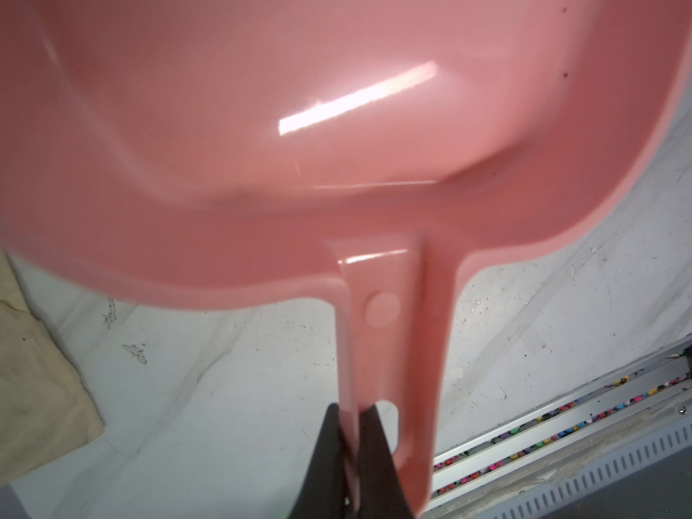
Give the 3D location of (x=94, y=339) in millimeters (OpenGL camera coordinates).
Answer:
(-258, -77, -307)

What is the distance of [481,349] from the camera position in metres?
0.335

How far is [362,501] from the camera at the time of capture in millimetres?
62

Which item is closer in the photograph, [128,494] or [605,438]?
[128,494]

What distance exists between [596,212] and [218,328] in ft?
1.060

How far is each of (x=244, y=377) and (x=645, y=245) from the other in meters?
0.480

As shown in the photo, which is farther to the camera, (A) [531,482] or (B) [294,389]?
(A) [531,482]

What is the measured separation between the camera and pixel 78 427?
1.007 ft

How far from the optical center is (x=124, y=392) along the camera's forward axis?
31.5 cm

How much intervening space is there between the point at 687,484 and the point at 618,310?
0.808ft

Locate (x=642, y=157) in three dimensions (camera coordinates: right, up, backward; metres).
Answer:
(0.065, 0.021, -0.062)

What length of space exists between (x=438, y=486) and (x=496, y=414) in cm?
10.8

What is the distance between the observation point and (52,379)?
297mm

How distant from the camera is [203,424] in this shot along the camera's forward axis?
0.324m

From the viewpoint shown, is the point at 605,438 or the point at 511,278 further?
the point at 605,438

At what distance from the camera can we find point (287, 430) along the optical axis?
0.331 m

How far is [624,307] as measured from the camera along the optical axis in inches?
13.43
